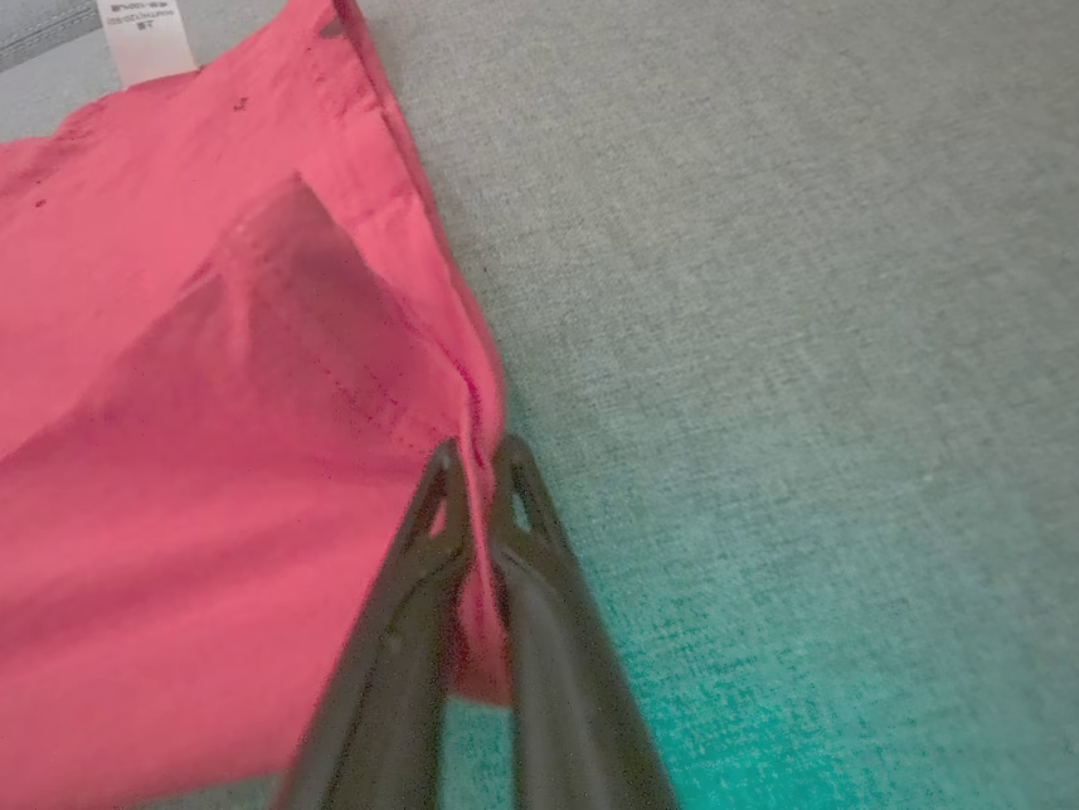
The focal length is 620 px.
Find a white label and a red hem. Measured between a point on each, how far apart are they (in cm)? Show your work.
White label: at (145, 34), depth: about 21.3 cm
Red hem: at (485, 417), depth: about 11.1 cm
Difference in the image plane: about 17.7 cm
Depth difference = 21.3 - 11.1 = 10.2 cm
Straight-line distance = sqrt(difference in the image plane^2 + depth difference^2) = sqrt(17.7^2 + 10.2^2) = 20.4 cm
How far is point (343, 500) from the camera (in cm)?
11.8
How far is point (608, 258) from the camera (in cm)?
14.2
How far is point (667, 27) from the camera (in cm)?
18.1
